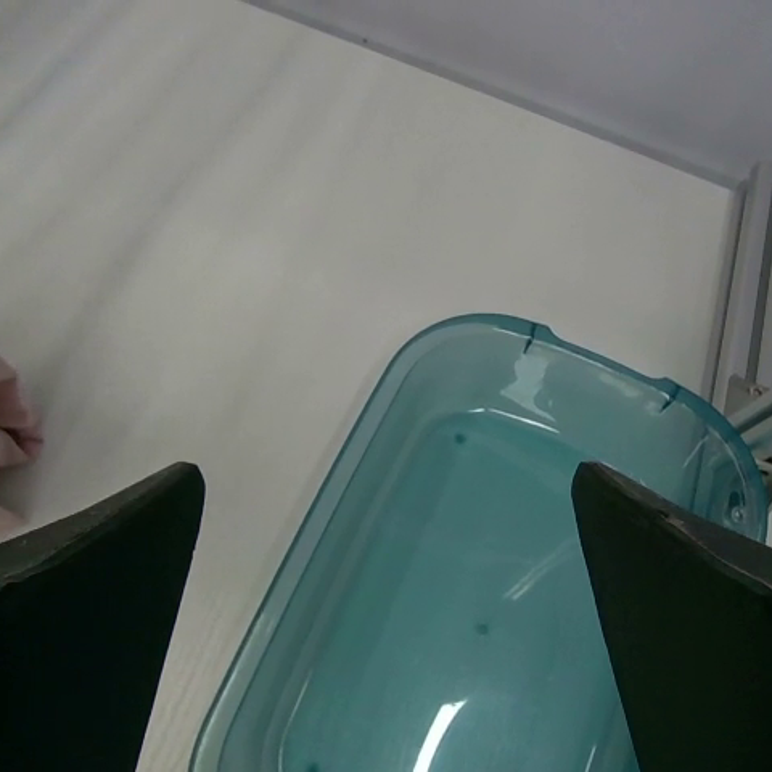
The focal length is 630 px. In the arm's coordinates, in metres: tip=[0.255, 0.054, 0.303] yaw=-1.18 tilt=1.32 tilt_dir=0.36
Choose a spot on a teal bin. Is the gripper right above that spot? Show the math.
Teal bin: at (425, 639)
Going straight down, the gripper lands at: (344, 616)
Error right in the image ≈ 0.053 m
Error up in the image ≈ -0.013 m
Image right, in the arm's axes = (cos(yaw), sin(yaw)) = (cos(-1.18), sin(-1.18)) = (0.381, -0.925)
Image up, in the arm's axes = (-sin(yaw), cos(yaw)) = (0.925, 0.381)
Move = error right × image right + error up × image up = 0.053 × (0.381, -0.925) + (-0.013) × (0.925, 0.381) = (0.008, -0.054) m
Target = tip + move = (0.255, 0.054) + (0.008, -0.054) = (0.263, 0.000) m
Distance to move = √(0.008² + (-0.054)²) = 0.055 m
Lined up (within 0.02 m)? 0.055 ≥ 0.02, so no
